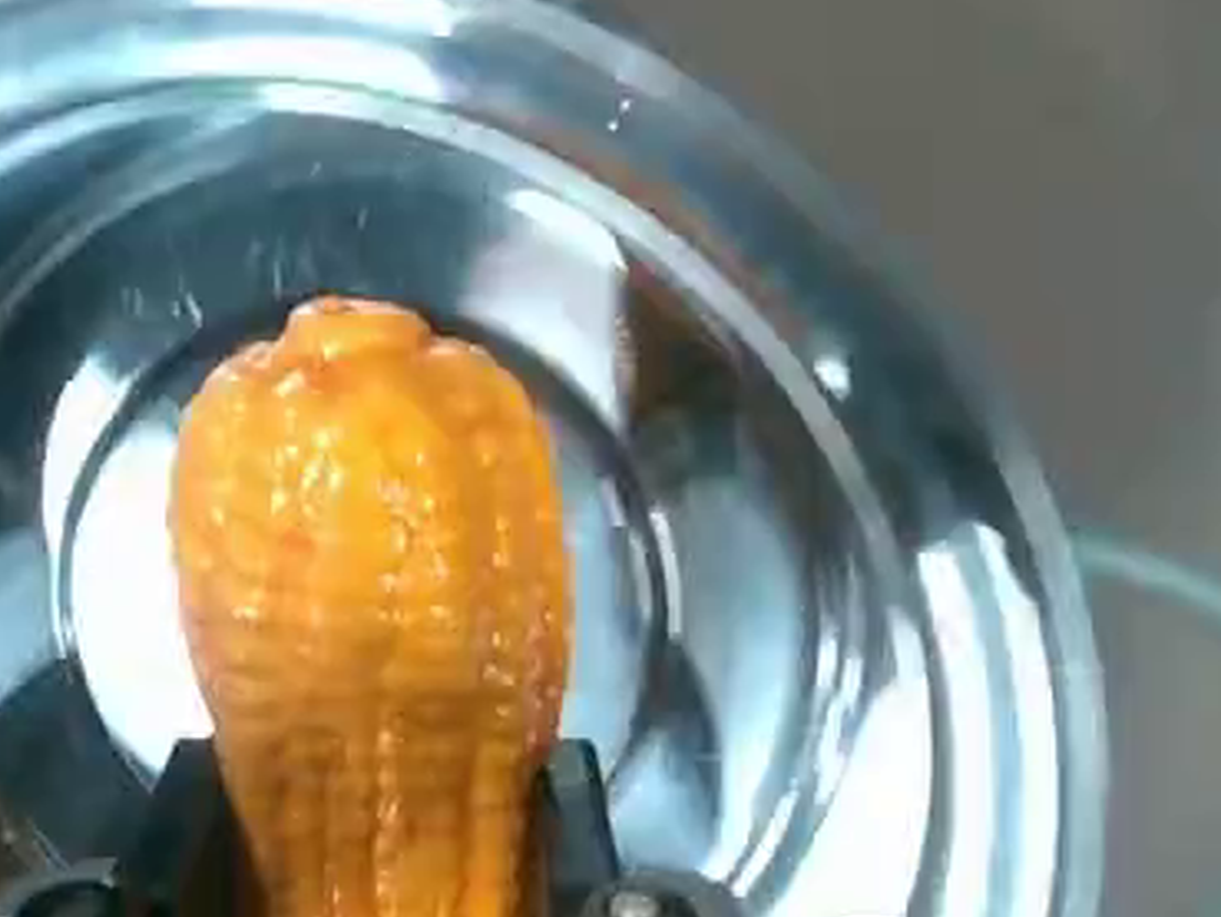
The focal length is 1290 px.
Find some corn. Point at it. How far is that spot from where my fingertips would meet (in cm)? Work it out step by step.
Where the fingertips would meet: at (390, 795), depth ≈ 15.6 cm
Corn: at (365, 504), depth ≈ 12.5 cm
Forward = object depth − fingertip depth = 12.5 − 15.6 = -3.1 cm
Right of the fingertips ≈ -0.1 cm
Down from the fingertips ≈ -3.9 cm
Distance = √(forward² + right² + down²) = √((-3.1)² + (-0.1)² + (-3.9)²) = 5.0 cm
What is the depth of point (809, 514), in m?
0.171
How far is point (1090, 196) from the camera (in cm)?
28.7
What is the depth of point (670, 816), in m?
0.192
